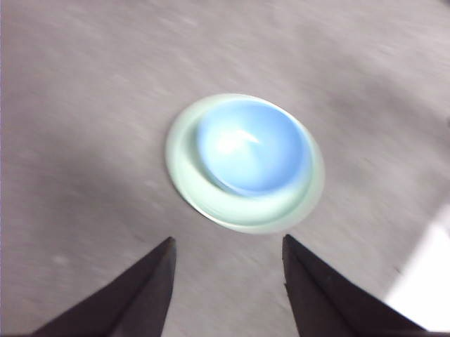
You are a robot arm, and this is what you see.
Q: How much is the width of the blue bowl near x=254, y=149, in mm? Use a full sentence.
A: The physical width of the blue bowl near x=254, y=149 comes out to 136 millimeters.
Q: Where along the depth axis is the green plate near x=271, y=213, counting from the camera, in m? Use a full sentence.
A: From the viewpoint of this photo, the green plate near x=271, y=213 is 0.416 meters away.
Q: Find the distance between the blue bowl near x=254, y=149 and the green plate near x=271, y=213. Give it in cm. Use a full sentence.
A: Measured point to point, the blue bowl near x=254, y=149 and the green plate near x=271, y=213 are 9.5 centimeters apart.
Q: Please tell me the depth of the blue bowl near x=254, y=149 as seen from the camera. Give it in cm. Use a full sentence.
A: The blue bowl near x=254, y=149 is at a depth of 45.1 centimeters.
